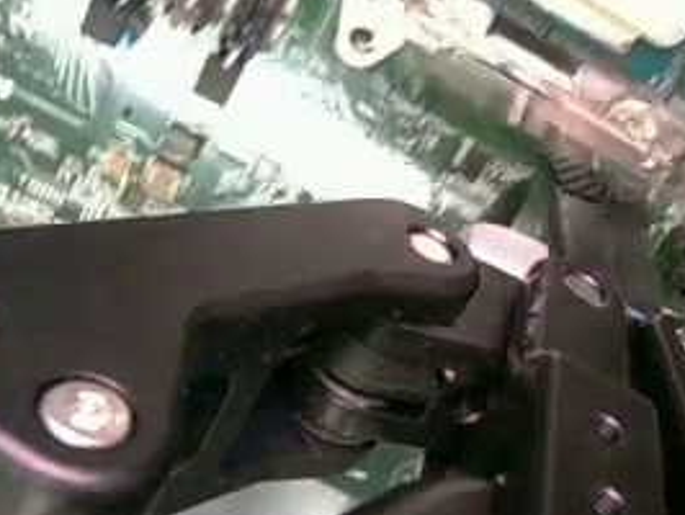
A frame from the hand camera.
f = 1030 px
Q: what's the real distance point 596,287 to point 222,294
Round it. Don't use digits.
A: Six centimetres
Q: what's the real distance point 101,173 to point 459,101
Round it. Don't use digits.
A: Seven centimetres
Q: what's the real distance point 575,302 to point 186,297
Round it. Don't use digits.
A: Five centimetres
